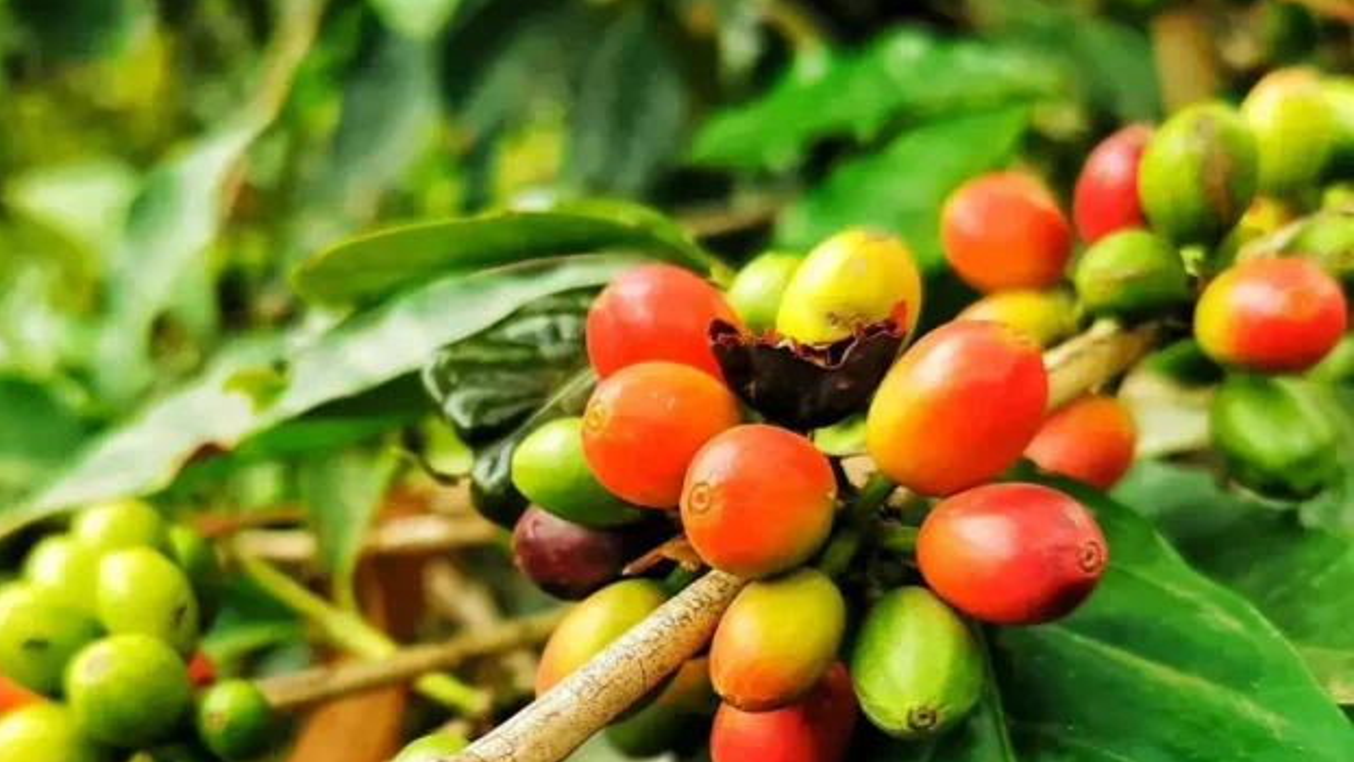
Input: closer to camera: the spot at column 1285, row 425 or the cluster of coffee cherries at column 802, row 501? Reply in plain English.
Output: From the camera's viewpoint, the closer of the spot at column 1285, row 425 and the cluster of coffee cherries at column 802, row 501 is the cluster of coffee cherries at column 802, row 501.
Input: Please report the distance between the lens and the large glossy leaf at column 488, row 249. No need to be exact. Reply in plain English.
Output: The z-distance from the camera to the large glossy leaf at column 488, row 249 is 0.22 metres.
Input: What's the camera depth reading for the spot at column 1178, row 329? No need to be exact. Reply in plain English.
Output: The spot at column 1178, row 329 sits 0.21 metres from the camera.
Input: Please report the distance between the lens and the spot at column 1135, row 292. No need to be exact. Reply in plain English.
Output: From the viewpoint of this photo, the spot at column 1135, row 292 is 0.20 metres away.
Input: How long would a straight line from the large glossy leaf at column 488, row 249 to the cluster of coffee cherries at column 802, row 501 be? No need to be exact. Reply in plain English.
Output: The distance of the large glossy leaf at column 488, row 249 from the cluster of coffee cherries at column 802, row 501 is about 0.07 metres.
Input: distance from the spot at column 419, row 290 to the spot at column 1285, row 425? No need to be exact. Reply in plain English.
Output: Measured in 3D, the distance from the spot at column 419, row 290 to the spot at column 1285, row 425 is 0.08 metres.
